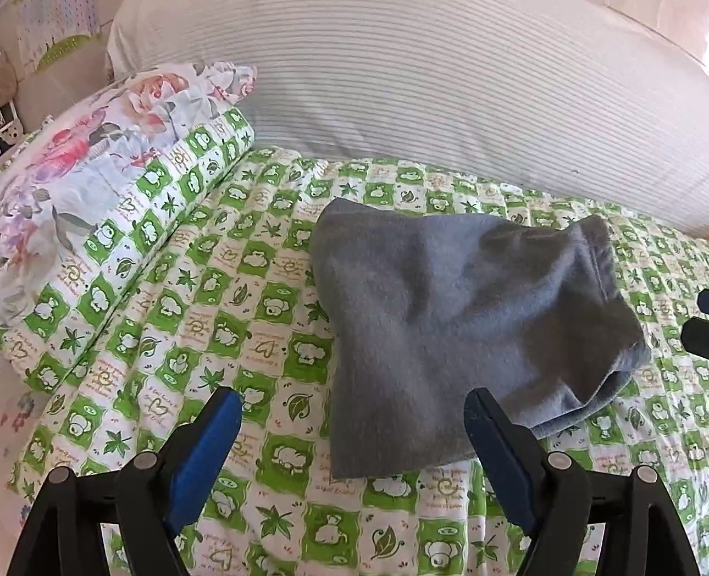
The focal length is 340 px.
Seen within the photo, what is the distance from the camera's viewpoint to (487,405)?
0.098m

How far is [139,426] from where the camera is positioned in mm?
215

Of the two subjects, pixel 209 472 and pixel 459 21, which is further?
pixel 459 21

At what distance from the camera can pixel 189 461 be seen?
0.233ft

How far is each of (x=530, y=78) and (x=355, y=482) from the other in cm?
55.6

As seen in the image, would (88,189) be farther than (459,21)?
No

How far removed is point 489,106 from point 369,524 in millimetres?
540

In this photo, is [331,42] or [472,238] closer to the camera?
[472,238]

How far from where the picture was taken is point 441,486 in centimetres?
20.7

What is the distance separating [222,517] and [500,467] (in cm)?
19.5

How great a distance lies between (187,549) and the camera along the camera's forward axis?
0.517 ft

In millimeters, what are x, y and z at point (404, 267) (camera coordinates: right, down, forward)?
(40, -17, 268)

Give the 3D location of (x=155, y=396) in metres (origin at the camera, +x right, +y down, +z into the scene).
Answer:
(-0.165, 0.089, 0.234)

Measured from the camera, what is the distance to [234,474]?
0.658ft

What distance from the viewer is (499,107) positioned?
1.417ft

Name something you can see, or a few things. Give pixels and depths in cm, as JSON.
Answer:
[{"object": "green-and-white checked bedspread", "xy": [225, 313], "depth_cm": 30.2}, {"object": "large white striped cushion", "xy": [439, 71], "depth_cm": 41.3}, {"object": "grey pants", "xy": [458, 330], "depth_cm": 25.2}, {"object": "floral pillow", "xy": [82, 176], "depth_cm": 22.2}]

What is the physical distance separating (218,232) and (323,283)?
0.614ft

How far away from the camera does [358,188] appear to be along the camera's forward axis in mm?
421
